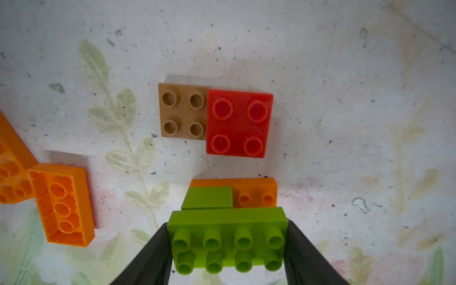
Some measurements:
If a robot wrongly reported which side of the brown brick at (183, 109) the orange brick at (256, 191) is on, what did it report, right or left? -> left
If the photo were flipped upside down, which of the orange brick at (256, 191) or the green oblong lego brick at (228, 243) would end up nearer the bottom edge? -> the orange brick
